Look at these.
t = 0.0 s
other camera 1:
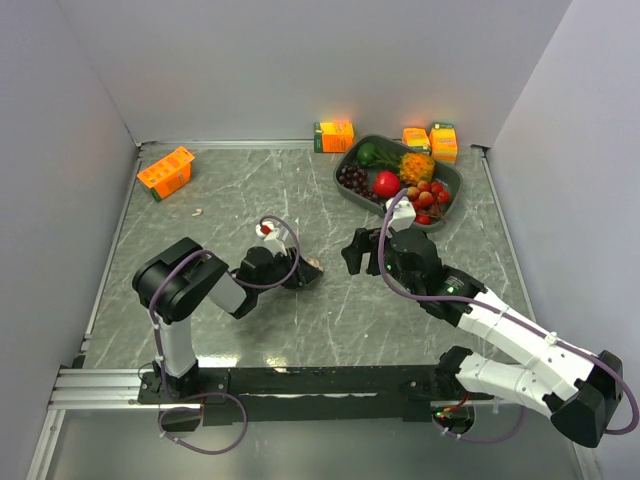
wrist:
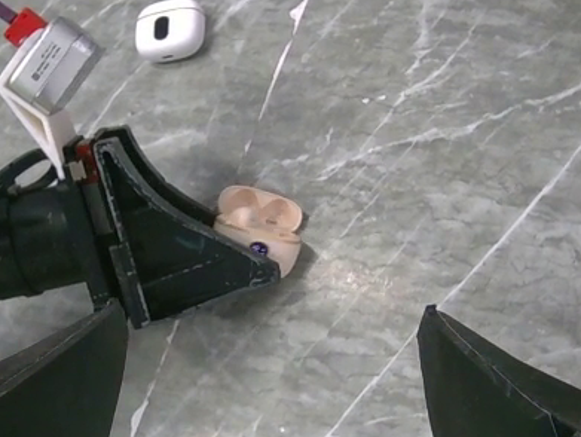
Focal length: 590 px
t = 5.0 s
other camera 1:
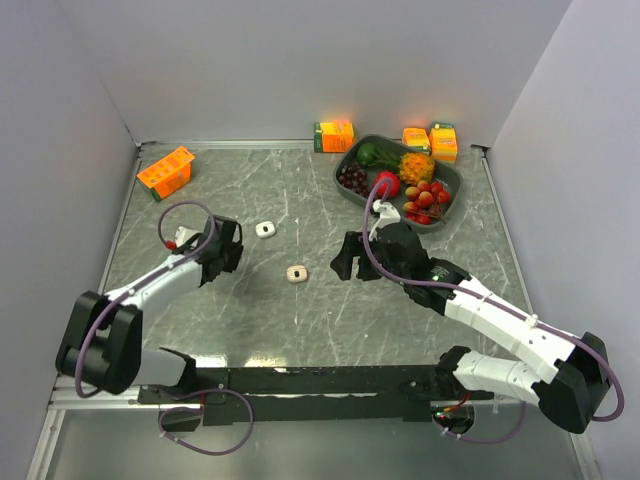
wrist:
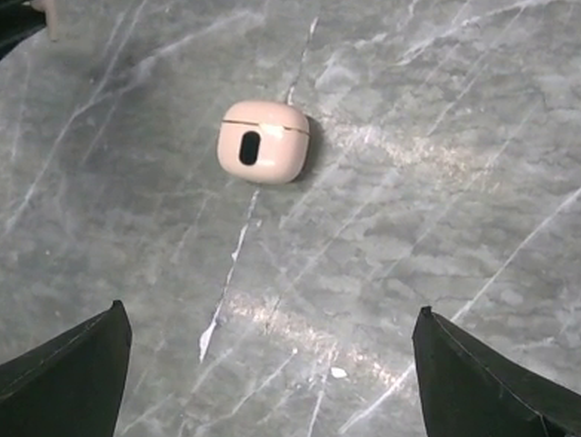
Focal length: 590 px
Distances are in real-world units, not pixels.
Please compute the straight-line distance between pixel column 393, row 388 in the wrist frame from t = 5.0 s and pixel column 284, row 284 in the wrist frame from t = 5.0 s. 8.3 centimeters or so.
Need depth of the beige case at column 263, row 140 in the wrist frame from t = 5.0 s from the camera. 31.9 centimeters or so.
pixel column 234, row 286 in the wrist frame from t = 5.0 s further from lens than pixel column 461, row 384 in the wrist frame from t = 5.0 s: yes
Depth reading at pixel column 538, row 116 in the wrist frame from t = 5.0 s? Estimated at 28.2 centimeters.
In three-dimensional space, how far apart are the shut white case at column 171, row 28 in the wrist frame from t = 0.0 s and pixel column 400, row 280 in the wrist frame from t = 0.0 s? They're about 24.2 centimeters apart.
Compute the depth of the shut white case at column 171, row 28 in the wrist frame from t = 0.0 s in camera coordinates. 42.6 centimeters or so.
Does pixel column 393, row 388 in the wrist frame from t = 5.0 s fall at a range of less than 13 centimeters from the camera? no
